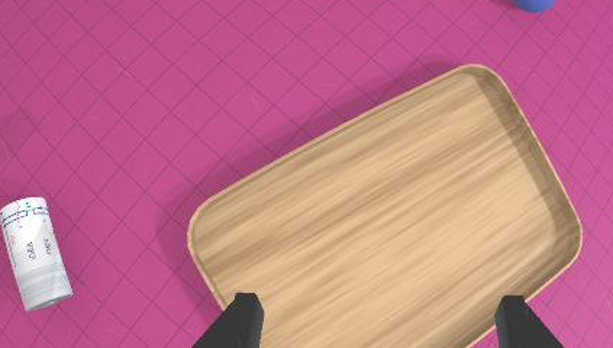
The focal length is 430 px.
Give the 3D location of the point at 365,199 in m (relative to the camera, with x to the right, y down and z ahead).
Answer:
(0.037, 0.016, 0.266)

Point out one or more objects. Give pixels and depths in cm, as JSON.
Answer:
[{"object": "tray", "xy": [389, 244], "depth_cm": 26.2}, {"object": "battery", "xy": [34, 253], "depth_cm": 21.5}]

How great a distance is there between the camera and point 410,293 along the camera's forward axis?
0.842ft

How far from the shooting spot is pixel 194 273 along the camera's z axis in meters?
0.251

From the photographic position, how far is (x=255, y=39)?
284 mm

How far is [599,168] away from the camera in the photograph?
291 mm

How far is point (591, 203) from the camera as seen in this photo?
0.285m

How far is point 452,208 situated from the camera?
0.886ft

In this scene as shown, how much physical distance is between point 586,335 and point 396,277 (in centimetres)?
16.7

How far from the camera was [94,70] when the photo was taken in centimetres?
27.0

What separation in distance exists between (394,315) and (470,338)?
0.053 metres

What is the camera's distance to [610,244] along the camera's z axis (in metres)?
0.280

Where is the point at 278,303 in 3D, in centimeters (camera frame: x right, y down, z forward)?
(-1.8, 7.6, 24.9)
